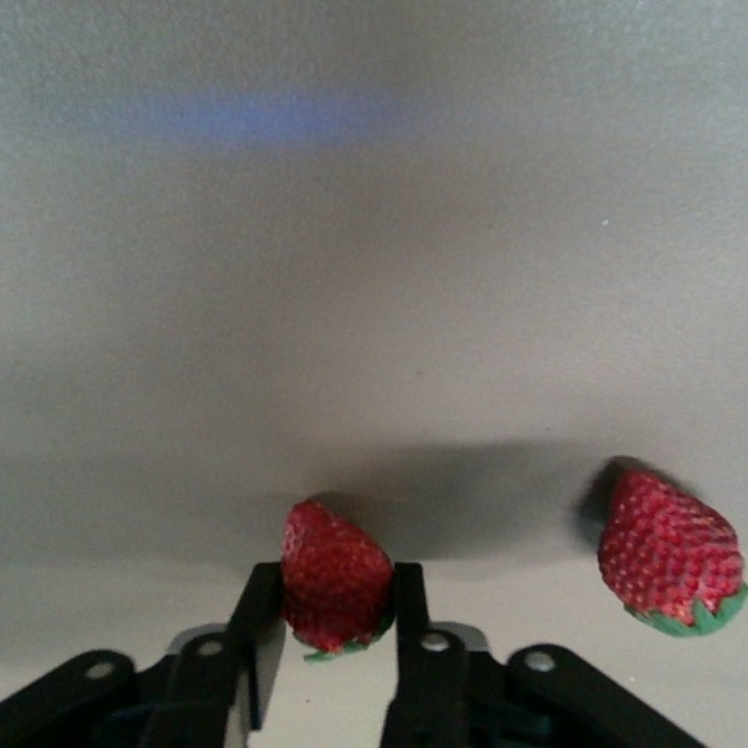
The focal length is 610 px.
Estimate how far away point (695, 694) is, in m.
0.200
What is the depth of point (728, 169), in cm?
10.5
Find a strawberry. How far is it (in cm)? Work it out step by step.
Pixel: (332, 575)
Edges: (337, 515), (337, 653)
Span in pixels = 653 - 515 = 138 px
True span ≈ 3.2 cm
Distance = focal length * true span / span in pixels = 610 * 3.2 / 138 = 14.1 cm
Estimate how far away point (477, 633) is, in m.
0.138
